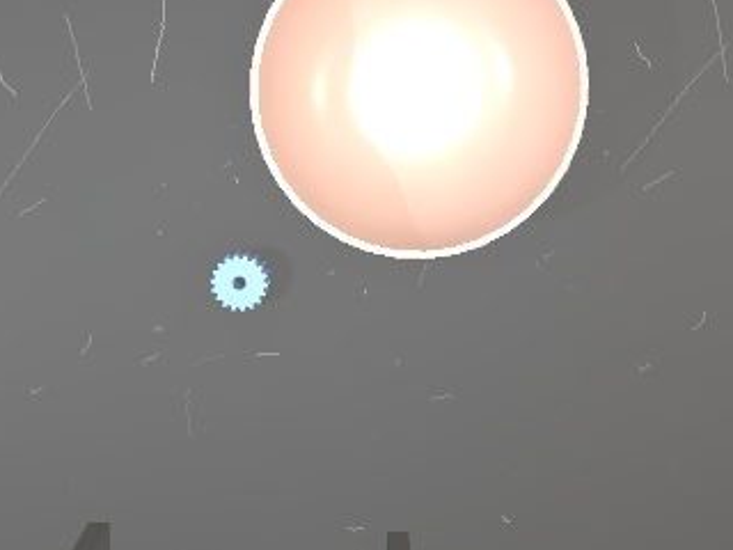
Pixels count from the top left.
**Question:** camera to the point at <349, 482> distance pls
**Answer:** I'd estimate 47.5 cm.

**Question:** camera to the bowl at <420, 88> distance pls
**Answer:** I'd estimate 43.7 cm.

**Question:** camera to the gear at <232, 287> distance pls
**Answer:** I'd estimate 44.2 cm.

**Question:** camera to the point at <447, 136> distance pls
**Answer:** I'd estimate 44.2 cm.

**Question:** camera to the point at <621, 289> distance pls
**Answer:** I'd estimate 46.0 cm.

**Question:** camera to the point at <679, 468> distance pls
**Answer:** I'd estimate 47.7 cm.

